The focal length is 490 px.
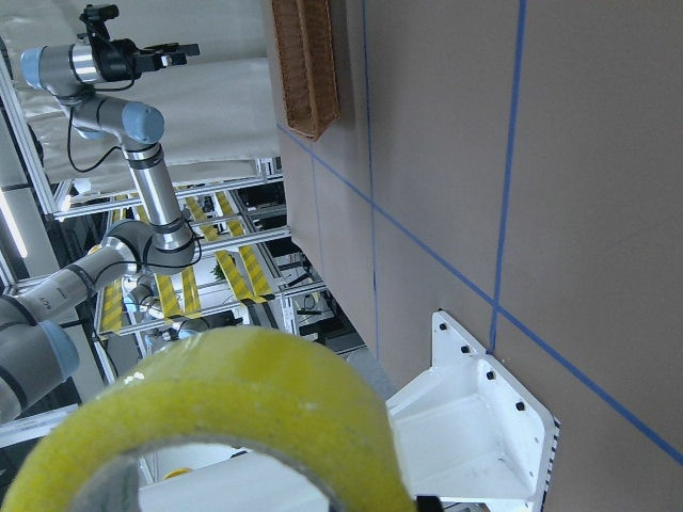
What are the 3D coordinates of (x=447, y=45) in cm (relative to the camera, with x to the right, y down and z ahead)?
(13.0, -25.7, 60.5)

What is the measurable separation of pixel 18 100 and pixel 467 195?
1.895 m

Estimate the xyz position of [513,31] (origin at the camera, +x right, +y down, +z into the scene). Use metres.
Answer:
(0.172, -0.223, 0.491)

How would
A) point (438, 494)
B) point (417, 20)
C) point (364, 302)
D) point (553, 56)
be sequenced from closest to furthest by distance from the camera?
point (553, 56) → point (438, 494) → point (417, 20) → point (364, 302)

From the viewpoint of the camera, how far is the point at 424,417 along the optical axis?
0.656m

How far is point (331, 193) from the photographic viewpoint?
3.941 ft

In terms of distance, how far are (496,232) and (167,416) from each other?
531 millimetres

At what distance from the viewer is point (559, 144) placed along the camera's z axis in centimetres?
46.3

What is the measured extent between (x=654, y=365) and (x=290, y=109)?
96.2 centimetres

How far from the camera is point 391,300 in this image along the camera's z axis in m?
0.968

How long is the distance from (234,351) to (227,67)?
2.083 meters

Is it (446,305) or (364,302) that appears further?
(364,302)

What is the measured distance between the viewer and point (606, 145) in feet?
1.357

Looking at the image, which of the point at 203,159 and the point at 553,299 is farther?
the point at 203,159

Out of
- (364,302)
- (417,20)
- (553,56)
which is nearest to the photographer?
(553,56)

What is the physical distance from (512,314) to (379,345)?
54.1 cm

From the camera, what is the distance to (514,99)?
1.672 feet

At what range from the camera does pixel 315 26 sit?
94.5 cm

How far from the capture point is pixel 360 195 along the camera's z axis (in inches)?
39.79

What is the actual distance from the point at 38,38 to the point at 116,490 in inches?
84.25

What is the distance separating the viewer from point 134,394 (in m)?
0.112

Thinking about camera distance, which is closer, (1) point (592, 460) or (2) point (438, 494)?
(1) point (592, 460)

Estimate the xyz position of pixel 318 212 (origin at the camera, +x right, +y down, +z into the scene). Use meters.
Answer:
(-0.063, -0.114, 1.347)
